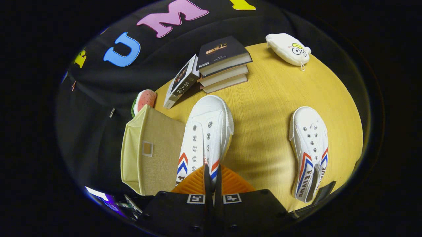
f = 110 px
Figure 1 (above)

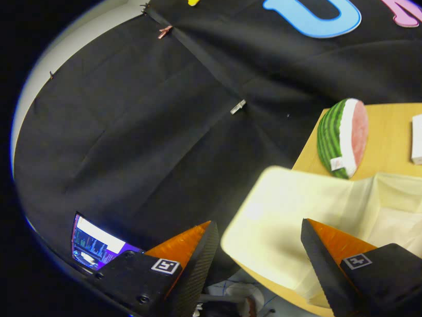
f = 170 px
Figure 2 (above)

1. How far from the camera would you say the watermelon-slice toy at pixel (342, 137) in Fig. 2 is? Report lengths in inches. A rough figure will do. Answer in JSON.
{"value_in": 13}
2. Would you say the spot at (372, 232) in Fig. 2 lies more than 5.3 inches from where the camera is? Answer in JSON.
{"value": true}
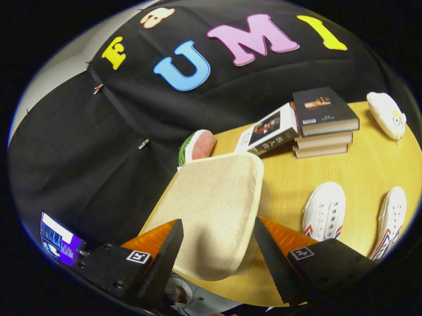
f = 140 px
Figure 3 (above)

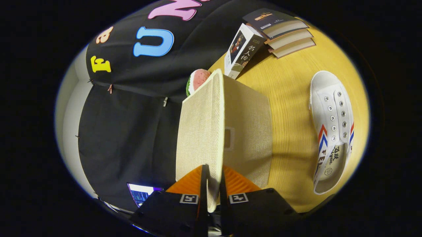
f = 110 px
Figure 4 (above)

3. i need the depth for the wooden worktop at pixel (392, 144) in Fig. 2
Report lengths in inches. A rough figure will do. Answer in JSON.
{"value_in": 11}
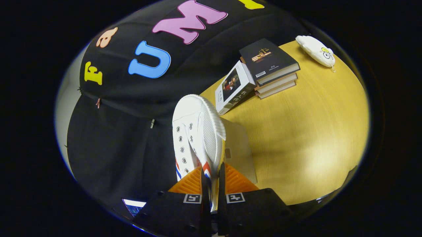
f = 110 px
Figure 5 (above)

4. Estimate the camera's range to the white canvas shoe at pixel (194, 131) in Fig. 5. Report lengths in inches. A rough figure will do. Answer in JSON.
{"value_in": 5}
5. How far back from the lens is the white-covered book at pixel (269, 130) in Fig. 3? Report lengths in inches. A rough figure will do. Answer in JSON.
{"value_in": 17}
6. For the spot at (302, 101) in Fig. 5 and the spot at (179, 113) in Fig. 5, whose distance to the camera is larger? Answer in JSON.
{"value": "spot at (302, 101) in Fig. 5"}
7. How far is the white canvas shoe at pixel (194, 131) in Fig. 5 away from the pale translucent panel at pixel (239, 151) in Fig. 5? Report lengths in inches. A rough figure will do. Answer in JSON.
{"value_in": 9}
